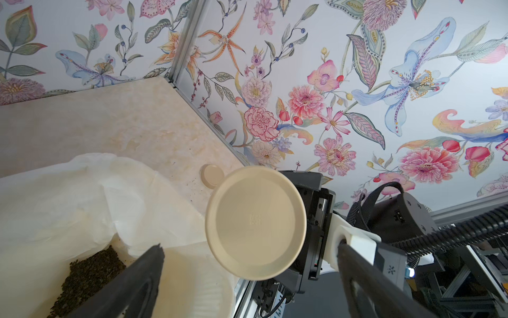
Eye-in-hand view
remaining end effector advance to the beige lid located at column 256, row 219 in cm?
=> 3.8 centimeters
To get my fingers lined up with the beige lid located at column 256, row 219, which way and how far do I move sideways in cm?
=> right: 0.4 centimeters
